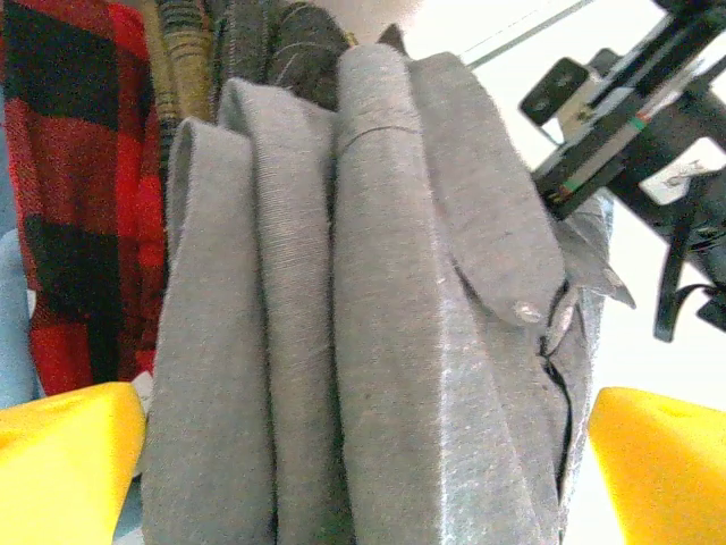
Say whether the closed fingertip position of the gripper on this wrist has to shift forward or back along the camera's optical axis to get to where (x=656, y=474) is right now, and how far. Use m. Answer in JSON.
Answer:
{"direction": "back", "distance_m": 0.020}

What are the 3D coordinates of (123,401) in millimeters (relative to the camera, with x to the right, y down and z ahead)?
(-48, 26, 89)

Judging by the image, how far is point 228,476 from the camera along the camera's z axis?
90mm

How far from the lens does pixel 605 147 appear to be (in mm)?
191

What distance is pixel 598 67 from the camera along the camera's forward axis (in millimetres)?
256

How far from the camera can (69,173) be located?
141 millimetres

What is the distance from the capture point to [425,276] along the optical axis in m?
0.090

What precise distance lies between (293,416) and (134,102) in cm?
13.1

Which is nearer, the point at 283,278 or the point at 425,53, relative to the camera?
the point at 283,278

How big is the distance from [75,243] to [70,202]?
13 millimetres

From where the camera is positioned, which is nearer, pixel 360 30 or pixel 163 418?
pixel 163 418

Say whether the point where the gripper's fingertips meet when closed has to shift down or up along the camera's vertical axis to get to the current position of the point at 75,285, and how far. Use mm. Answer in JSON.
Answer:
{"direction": "up", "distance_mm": 25}

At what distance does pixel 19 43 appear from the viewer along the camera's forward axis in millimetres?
140

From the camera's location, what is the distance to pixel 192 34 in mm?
145

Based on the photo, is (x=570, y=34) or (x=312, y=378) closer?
(x=312, y=378)

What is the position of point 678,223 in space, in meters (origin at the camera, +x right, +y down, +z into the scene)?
(0.150, -0.022, 0.207)

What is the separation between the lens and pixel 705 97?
182mm

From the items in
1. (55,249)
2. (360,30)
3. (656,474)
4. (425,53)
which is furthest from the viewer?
(425,53)

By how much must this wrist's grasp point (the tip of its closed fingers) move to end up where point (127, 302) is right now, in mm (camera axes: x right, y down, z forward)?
(-79, -19, 52)

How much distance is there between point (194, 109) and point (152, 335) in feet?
0.246

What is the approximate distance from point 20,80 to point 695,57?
246 mm

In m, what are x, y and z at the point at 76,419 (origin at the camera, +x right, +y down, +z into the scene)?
(-0.049, 0.026, 0.076)

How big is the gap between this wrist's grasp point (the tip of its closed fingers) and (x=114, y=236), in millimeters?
105

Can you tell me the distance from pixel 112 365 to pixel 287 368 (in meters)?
0.089

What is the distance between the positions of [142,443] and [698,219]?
23.7 cm

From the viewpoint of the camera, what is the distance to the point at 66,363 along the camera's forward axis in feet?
0.458

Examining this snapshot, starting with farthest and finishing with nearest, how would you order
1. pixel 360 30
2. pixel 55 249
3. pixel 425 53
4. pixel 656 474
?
pixel 425 53
pixel 360 30
pixel 55 249
pixel 656 474
